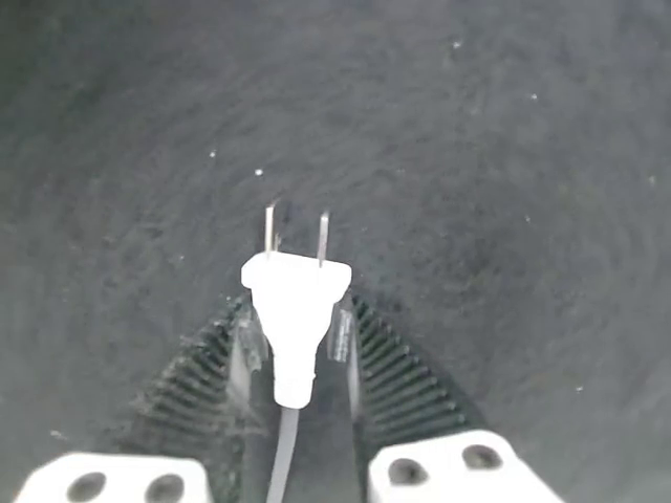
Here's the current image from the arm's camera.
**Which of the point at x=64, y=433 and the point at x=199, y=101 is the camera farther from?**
the point at x=64, y=433

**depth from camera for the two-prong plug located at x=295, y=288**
11.4 cm

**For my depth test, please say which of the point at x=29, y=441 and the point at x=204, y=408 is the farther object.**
the point at x=29, y=441

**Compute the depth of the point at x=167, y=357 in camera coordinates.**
12.2 cm

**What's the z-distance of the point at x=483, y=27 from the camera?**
10.9 cm

